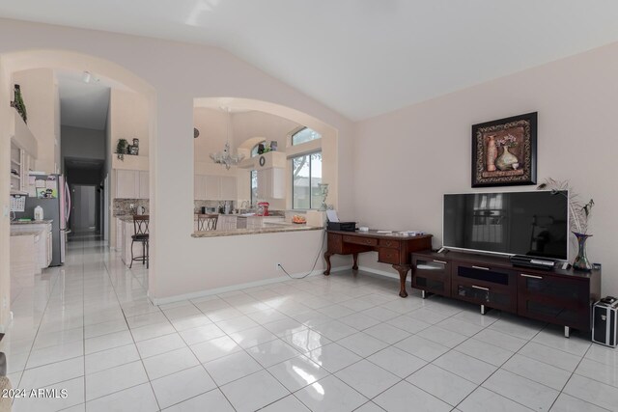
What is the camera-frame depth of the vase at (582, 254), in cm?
267.2
